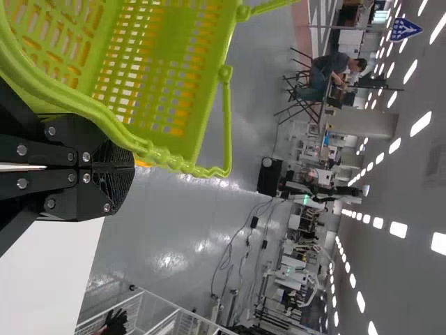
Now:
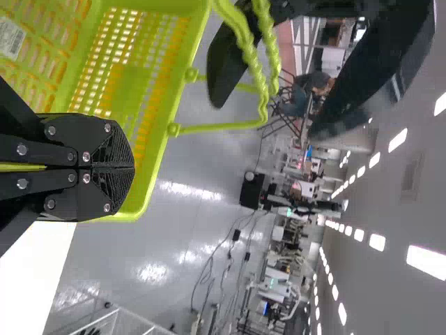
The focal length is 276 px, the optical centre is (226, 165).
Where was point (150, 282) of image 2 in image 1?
[172, 266]
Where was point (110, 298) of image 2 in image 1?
[134, 281]
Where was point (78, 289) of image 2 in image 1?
[105, 271]
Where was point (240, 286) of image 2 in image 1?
[257, 273]
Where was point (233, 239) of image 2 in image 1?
[251, 226]
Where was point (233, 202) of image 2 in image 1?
[250, 189]
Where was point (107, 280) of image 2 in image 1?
[132, 263]
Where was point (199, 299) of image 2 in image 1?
[219, 285]
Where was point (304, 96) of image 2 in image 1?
[322, 79]
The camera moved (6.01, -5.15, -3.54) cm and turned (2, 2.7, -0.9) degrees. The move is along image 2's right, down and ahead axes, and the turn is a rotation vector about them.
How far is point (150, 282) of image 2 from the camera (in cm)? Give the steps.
Match in image 1: (172, 266)
Lens distortion: small
With the camera's turn undone = (172, 266) rotated by (-2, -2.7, 0.9) degrees = (156, 277)
Parallax in x = 156 − 150 = 6 px, too small to triangulate
Estimated depth ≈ 230.4 cm
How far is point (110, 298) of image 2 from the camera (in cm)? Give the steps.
Match in image 1: (134, 281)
Lens distortion: small
With the camera's turn undone = (134, 281) rotated by (-2, -2.7, 0.9) degrees = (116, 293)
Parallax in x = 116 − 110 = 6 px, too small to triangulate
Estimated depth ≈ 183.6 cm
